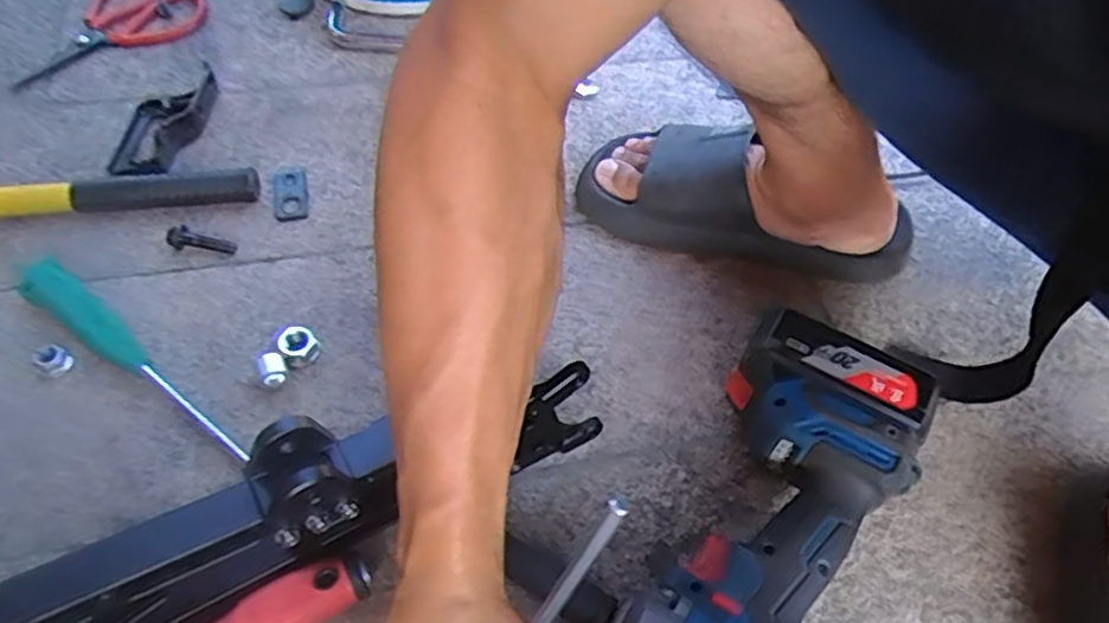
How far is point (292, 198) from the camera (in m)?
0.605
